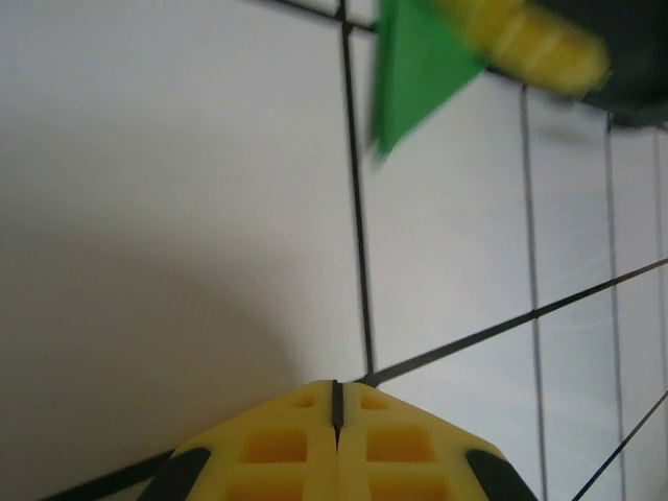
[request] Estimate the camera's range to the spot at pixel <526, 127>. (Unit: inches) Answer in a sentence.
[reply] The camera is 6.9 inches from the spot at pixel <526, 127>.
[request] The spot at pixel <593, 386> is how far from the camera, in inches? Tell me briefly.
[reply] 8.7 inches or so.
[request] Depth to the spot at pixel <377, 424>, please. (Unit: inches) Tell me briefly.
[reply] Estimated at 2.8 inches.
[request] Could you work out the distance between the spot at pixel <526, 127> and the spot at pixel <377, 424>, in inches? Tell me briefly.
[reply] Close to 6.0 inches.
[request] distance between the spot at pixel <474, 388> and the spot at pixel <593, 386>, in inches? Tell me briefly.
[reply] Straight line: 4.6 inches.
